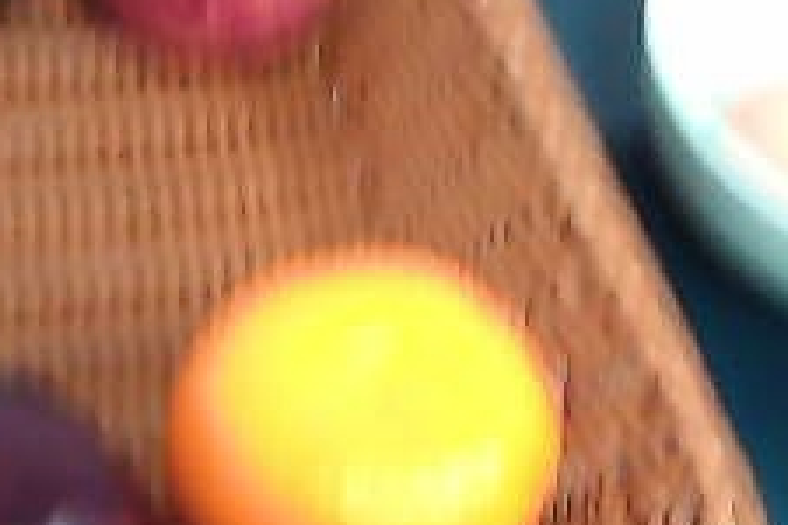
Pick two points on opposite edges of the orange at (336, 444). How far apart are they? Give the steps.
Real size ≈ 7.2 cm
Edge pixels: (169, 444), (558, 444)
Size in pixels = 558 - 169 = 389 px
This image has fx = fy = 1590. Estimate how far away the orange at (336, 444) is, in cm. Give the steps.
Distance from the camera = focal length * real size / size in pixels = 1590 * 7.2 / 389 = 29.4 cm
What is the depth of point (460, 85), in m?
0.360
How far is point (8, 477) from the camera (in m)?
0.271
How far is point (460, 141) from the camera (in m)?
0.359
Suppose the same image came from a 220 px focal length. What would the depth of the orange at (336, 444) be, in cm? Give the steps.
Distance from the camera = focal length * real size / size in pixels = 220 * 7.2 / 389 = 4.1 cm
